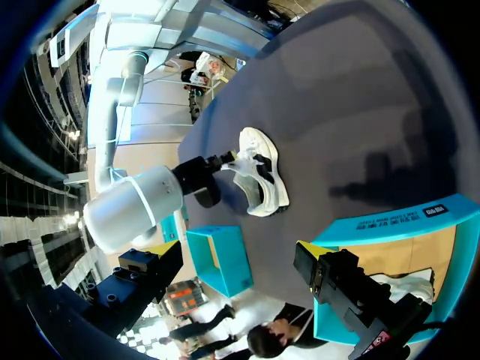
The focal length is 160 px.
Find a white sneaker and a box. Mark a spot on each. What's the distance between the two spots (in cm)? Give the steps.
White sneaker: pixel (257, 178), depth: about 41.9 cm
Box: pixel (217, 247), depth: about 57.8 cm
Gap in the image plane: about 29.5 cm
Depth gap = 57.8 - 41.9 = 15.9 cm
Total distance = sqrt(gap in the image plane^2 + depth gap^2) = sqrt(29.5^2 + 15.9^2) = 33.5 cm
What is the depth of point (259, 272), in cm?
59.0
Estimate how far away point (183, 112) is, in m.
2.551
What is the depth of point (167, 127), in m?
2.258
